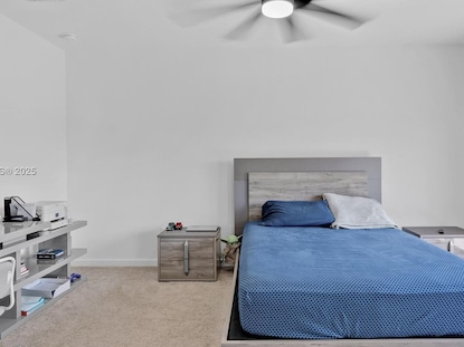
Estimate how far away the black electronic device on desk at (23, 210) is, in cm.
322.3
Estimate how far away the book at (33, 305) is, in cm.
297.9
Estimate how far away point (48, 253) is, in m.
3.367
